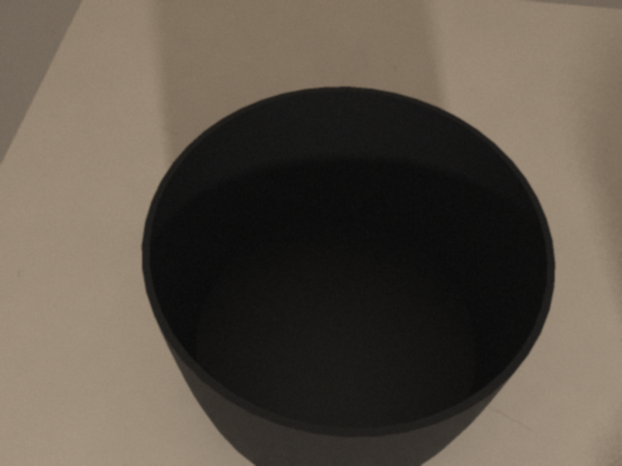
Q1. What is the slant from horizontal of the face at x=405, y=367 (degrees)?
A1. 0 deg

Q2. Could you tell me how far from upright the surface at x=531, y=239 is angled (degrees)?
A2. 0 deg

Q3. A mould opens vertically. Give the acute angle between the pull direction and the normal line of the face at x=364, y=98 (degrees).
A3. 90 deg

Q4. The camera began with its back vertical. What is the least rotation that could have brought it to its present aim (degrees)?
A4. 57 deg

